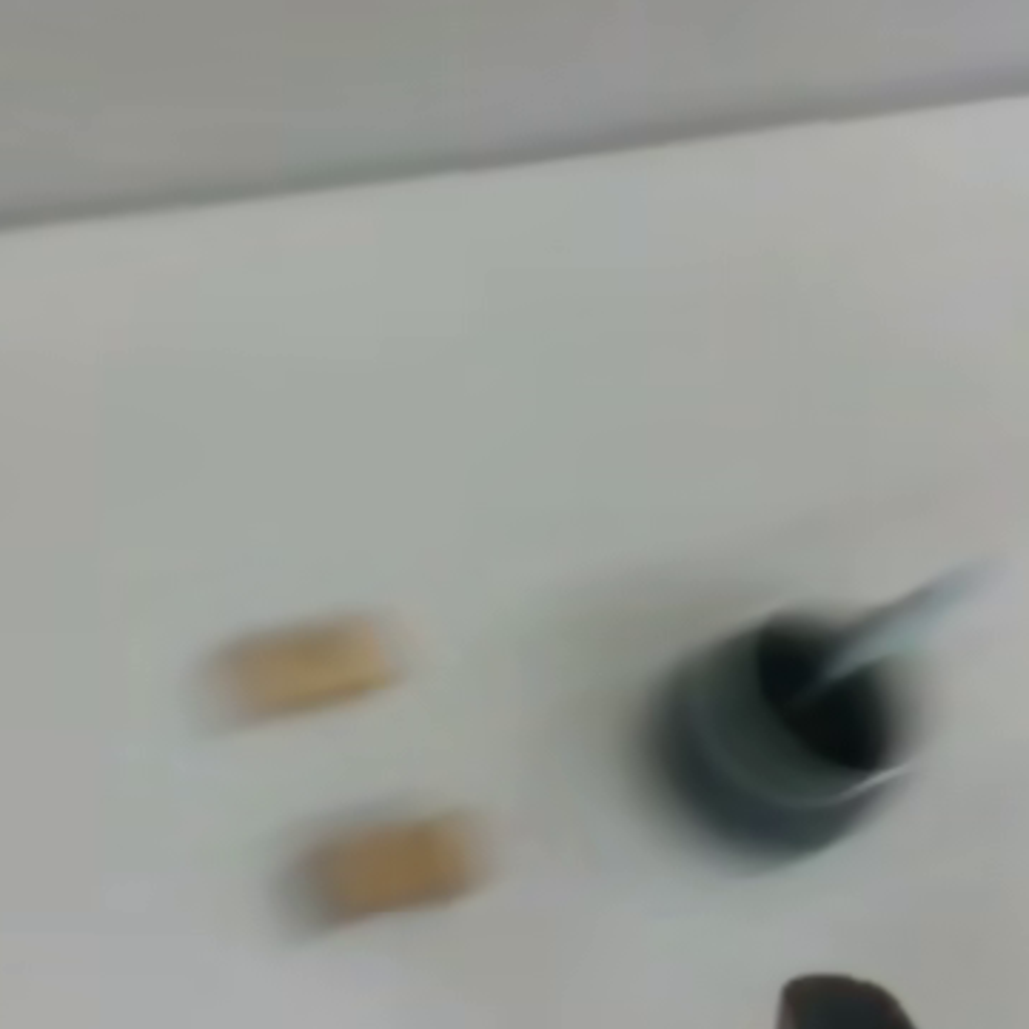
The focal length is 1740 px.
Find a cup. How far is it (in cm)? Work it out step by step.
Location: (779, 748)
Endpoints: (707, 647), (870, 810)
Size in pixels = √((870 - 707)² + (810 - 647)²) = 231 px
True size ≈ 8.9 cm
Depth = focal length × true size / size in pixels = 1740 × 8.9 / 231 = 67.0 cm
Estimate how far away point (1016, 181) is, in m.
0.851
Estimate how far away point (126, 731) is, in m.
0.669
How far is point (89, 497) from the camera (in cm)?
70.2
